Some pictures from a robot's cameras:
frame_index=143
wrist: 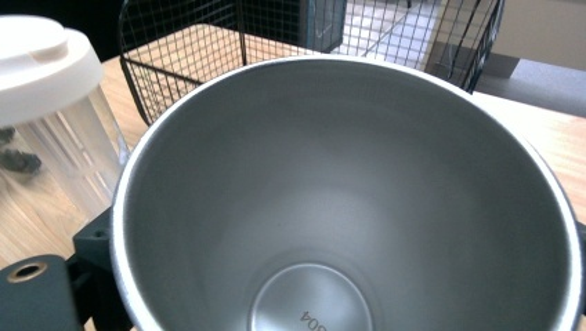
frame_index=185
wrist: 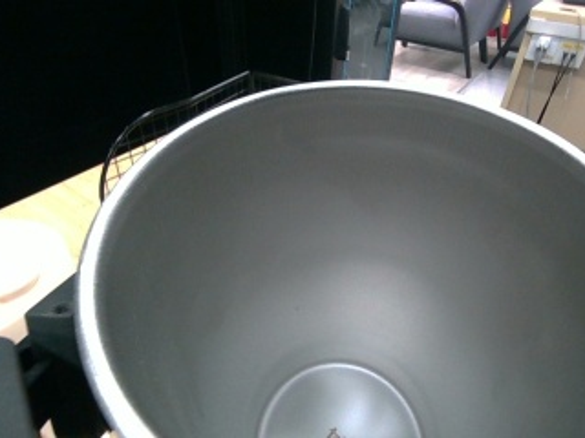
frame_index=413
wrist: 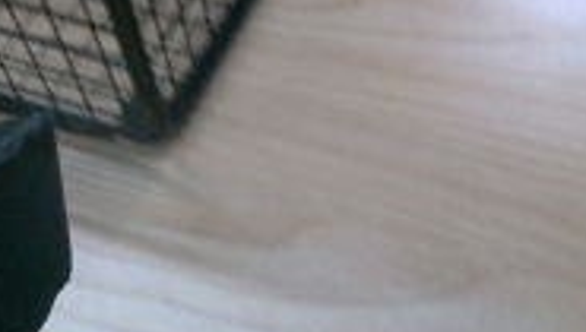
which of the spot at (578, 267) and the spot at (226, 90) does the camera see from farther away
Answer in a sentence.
Of the spot at (578, 267) and the spot at (226, 90), the one sitting further away is the spot at (226, 90).
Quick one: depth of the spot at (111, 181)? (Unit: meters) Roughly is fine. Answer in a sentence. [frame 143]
The range from the camera to the spot at (111, 181) is 0.2 metres.
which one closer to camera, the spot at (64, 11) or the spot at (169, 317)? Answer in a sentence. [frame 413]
Between the spot at (64, 11) and the spot at (169, 317), the one more in the foreground is the spot at (169, 317).
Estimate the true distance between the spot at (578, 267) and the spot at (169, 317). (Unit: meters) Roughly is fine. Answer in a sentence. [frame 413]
The estimated distance from the spot at (169, 317) to the spot at (578, 267) is 0.1 metres.
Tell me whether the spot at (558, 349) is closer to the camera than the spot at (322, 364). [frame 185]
Yes
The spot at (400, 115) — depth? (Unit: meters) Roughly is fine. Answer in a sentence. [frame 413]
The range from the camera to the spot at (400, 115) is 0.2 metres.
